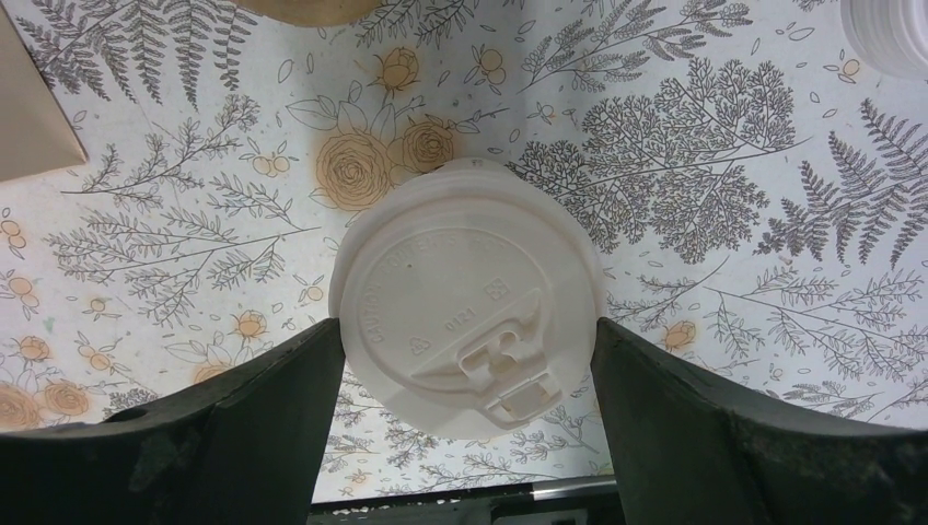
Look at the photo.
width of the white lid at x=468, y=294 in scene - 82 mm.
